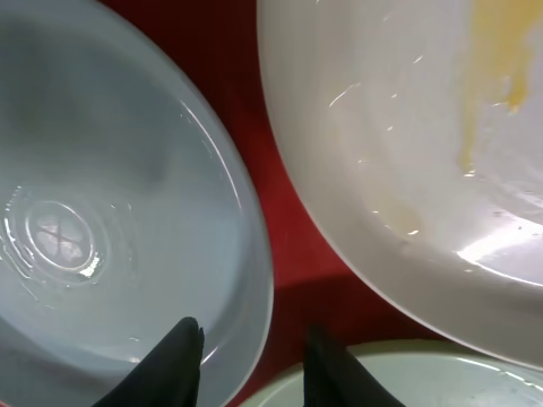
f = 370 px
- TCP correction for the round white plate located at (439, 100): Right by 5.1 cm; up by 5.5 cm
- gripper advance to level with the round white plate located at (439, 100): 2.9 cm
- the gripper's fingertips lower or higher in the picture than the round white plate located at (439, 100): Lower
